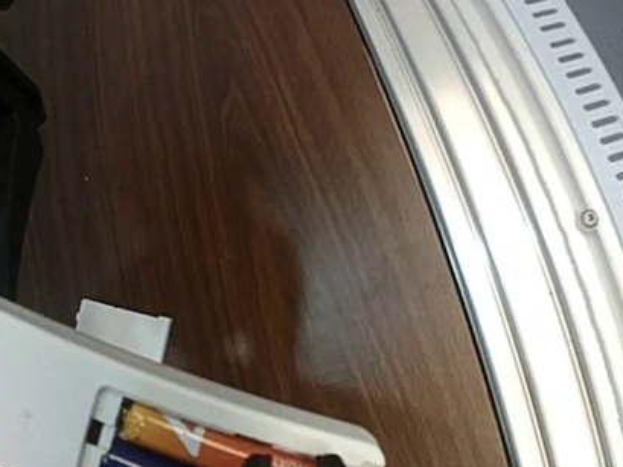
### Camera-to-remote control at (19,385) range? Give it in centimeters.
9.5

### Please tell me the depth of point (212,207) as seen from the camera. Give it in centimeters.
28.9

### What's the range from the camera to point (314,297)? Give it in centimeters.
26.5

